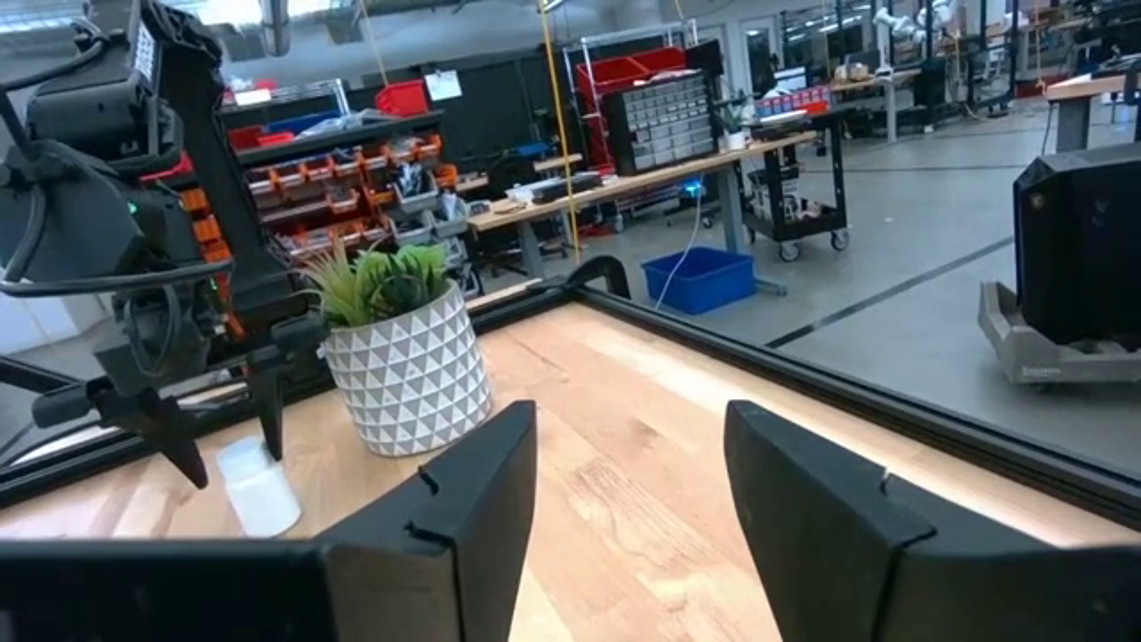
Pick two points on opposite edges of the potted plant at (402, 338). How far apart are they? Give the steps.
Actual size ≈ 12.2 cm
Edges: (328, 362), (468, 318)
Size in pixels = √((468 − 328)² + (362 − 318)²) = 147 px
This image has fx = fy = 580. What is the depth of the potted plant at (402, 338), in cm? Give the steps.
Distance from the camera = focal length × actual size / size in pixels = 580 × 12.2 / 147 = 48.1 cm
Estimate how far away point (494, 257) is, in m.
3.020
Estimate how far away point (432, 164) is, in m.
2.166
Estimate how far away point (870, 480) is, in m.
0.071
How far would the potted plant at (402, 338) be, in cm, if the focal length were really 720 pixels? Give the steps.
Distance from the camera = focal length × actual size / size in pixels = 720 × 12.2 / 147 = 59.8 cm
